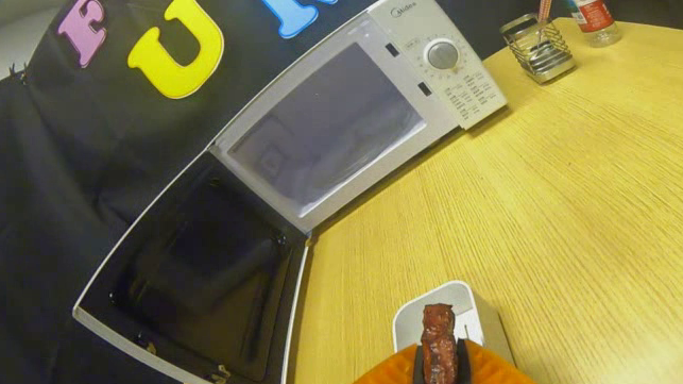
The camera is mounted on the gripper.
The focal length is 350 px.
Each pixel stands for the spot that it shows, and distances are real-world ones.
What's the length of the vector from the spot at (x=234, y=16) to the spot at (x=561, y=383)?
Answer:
Roughly 101.1 cm
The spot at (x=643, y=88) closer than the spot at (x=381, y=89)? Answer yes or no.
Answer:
Yes
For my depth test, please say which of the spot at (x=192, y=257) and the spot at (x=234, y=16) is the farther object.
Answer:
The spot at (x=234, y=16)
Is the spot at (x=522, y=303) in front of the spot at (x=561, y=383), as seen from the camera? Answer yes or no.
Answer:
No
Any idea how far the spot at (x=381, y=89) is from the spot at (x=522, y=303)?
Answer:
Roughly 36.4 cm
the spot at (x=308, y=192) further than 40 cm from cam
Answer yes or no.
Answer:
Yes
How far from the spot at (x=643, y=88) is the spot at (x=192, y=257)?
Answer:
Roughly 52.7 cm
